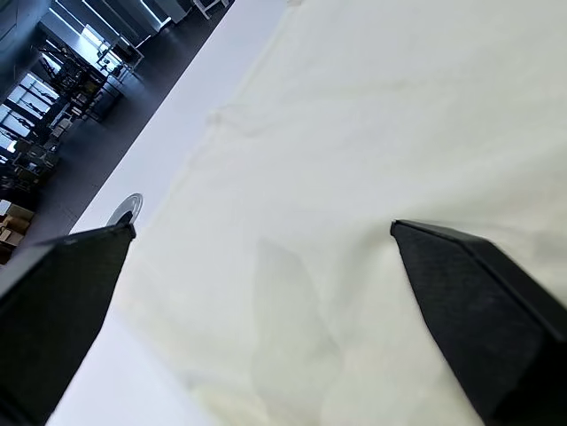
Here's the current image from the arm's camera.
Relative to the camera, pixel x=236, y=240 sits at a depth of 16 centimeters.
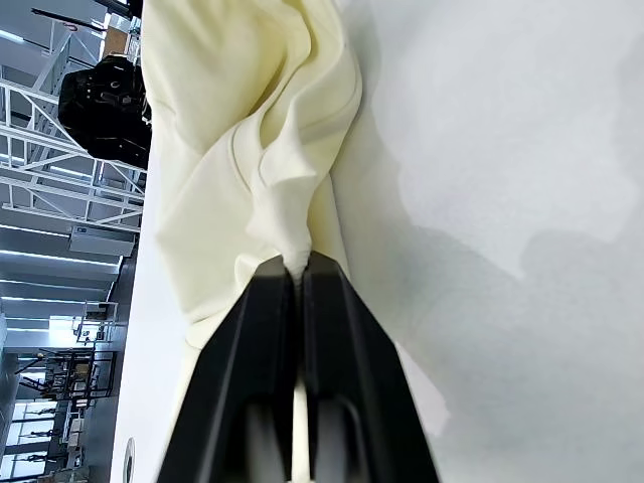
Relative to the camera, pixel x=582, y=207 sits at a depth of 7 centimeters.
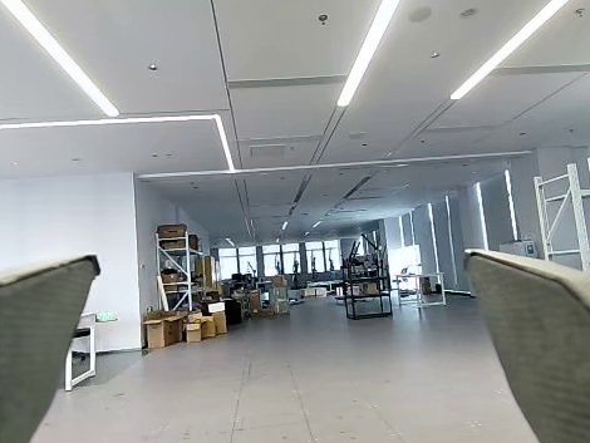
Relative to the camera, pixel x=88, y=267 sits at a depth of 9 centimeters.
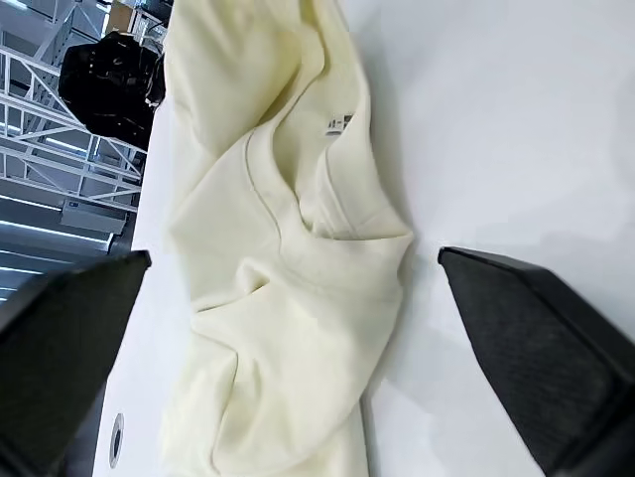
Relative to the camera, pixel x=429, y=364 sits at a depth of 11 centimeters.
